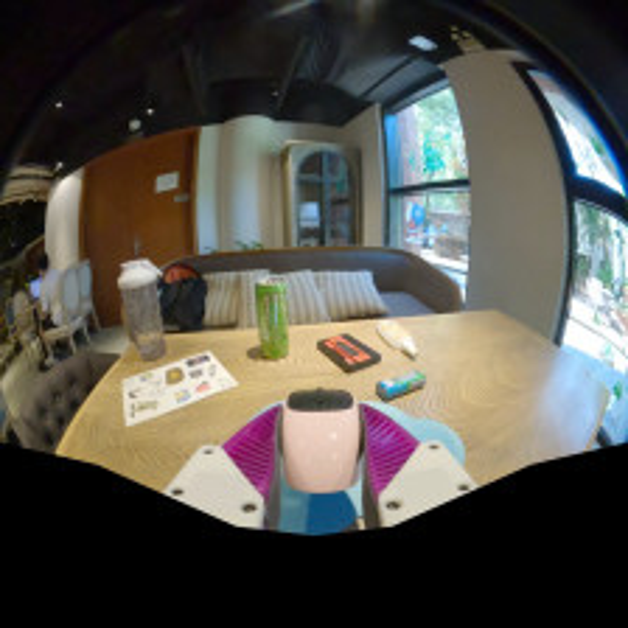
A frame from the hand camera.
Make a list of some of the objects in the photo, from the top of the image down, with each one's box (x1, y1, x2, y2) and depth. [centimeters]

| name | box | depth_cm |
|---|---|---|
| glass door cabinet | [283, 143, 362, 247] | 239.4 |
| brown sofa | [163, 247, 463, 317] | 152.2 |
| clear plastic shaker bottle | [118, 258, 165, 362] | 38.2 |
| striped pillow | [317, 269, 390, 322] | 128.6 |
| striped pillow | [238, 269, 269, 328] | 114.8 |
| striped pillow | [280, 269, 331, 325] | 122.7 |
| striped pillow | [205, 272, 238, 328] | 134.9 |
| green can | [255, 275, 289, 359] | 42.7 |
| black backpack | [160, 278, 207, 331] | 115.4 |
| white plastic tube | [376, 320, 418, 359] | 54.0 |
| black and red box | [317, 334, 381, 373] | 45.6 |
| white sticker sheet | [121, 350, 238, 426] | 37.5 |
| blue small packet | [376, 370, 426, 401] | 36.0 |

